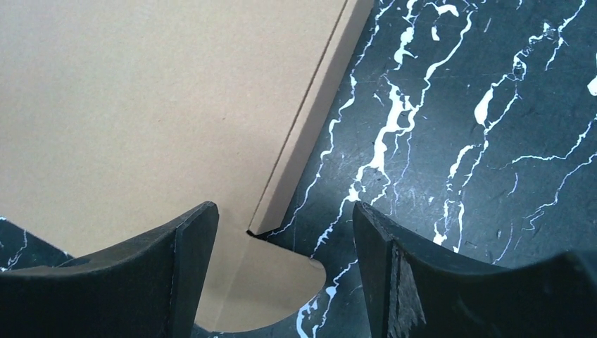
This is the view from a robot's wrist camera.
**Question:** Determine whether the box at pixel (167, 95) is positioned to the right of the gripper in the frame. True or false?
**Answer:** false

**Question:** How much does the wrist need to advance for the fingertips to be even with the box? Answer in m.
**Answer:** 0.069 meters

